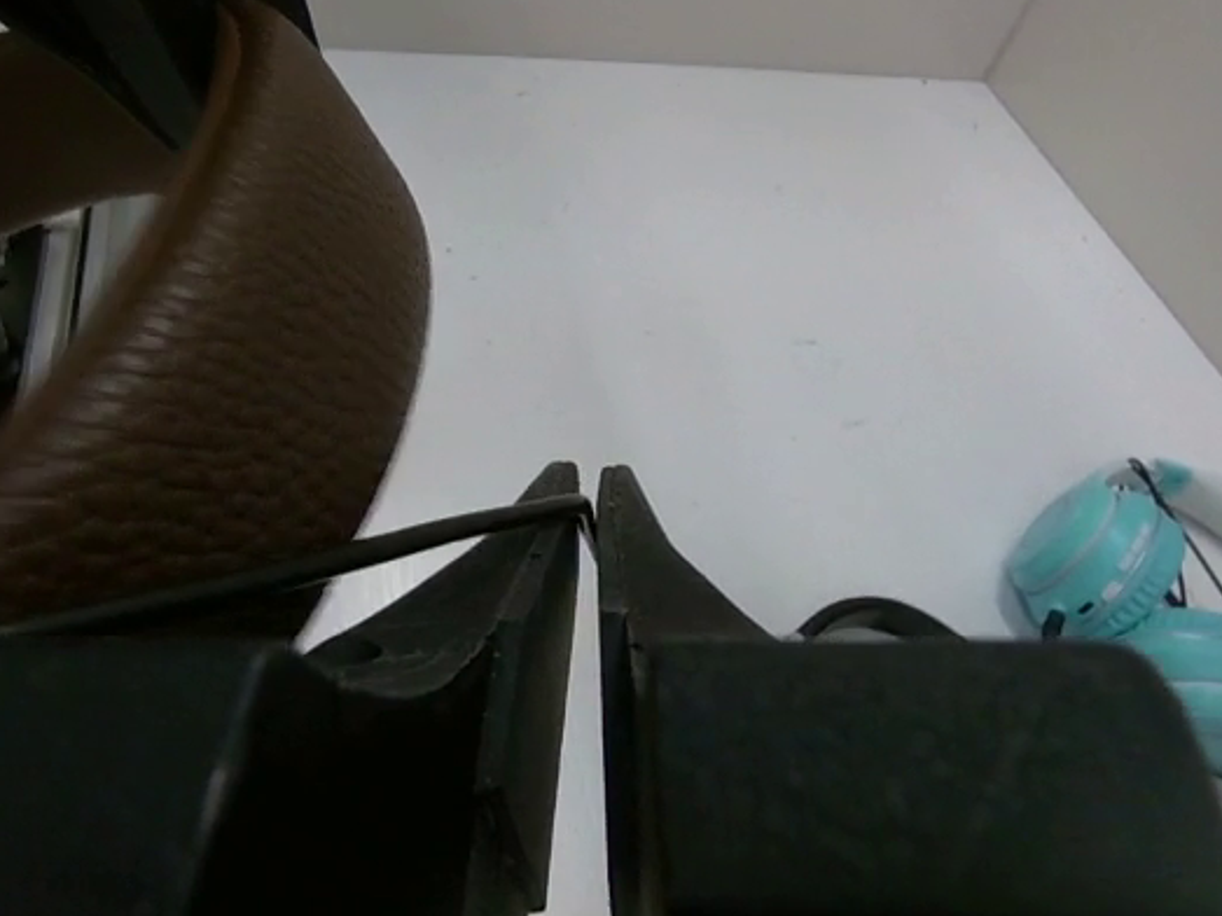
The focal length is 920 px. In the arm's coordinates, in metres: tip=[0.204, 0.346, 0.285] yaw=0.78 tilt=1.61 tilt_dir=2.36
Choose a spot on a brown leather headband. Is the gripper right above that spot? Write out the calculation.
Brown leather headband: at (211, 433)
Where the gripper would land: (456, 886)
Gap right in the picture ≈ -0.040 m
Gap up in the picture ≈ -0.043 m (measured in the arm's xy plane; from this camera angle, the point appears above the landing spot)
Picture right, in the arm's axes = (cos(yaw), sin(yaw)) = (cos(0.78), sin(0.78)) = (0.711, 0.703)
Picture up, in the arm's axes = (-sin(yaw), cos(yaw)) = (-0.703, 0.711)
Move = gap right × picture right + gap up × picture up = -0.040 × (0.711, 0.703) + (-0.043) × (-0.703, 0.711) = (0.002, -0.059) m
New position = tip + move = (0.204, 0.346) + (0.002, -0.059) = (0.206, 0.287) m
Length of the move = √(0.002² + (-0.059)²) = 0.059 m
Lined up (within 0.02 m)? 0.059 ≥ 0.02, so no
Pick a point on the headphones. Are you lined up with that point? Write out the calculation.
Headphones: at (1094, 571)
Where the gripper would land: (456, 886)
Gap right in the picture ≈ 0.279 m
Gap up in the picture ≈ 0.134 m
Picture right, in the arm's axes = (cos(yaw), sin(yaw)) = (cos(0.78), sin(0.78)) = (0.711, 0.703)
Picture up, in the arm's axes = (-sin(yaw), cos(yaw)) = (-0.703, 0.711)
Move = gap right × picture right + gap up × picture up = 0.279 × (0.711, 0.703) + 0.134 × (-0.703, 0.711) = (0.104, 0.291) m
New position = tip + move = (0.204, 0.346) + (0.104, 0.291) = (0.308, 0.637) m
Length of the move = √(0.104² + 0.291²) = 0.309 m
Lined up (within 0.02 m)? 0.309 ≥ 0.02, so no
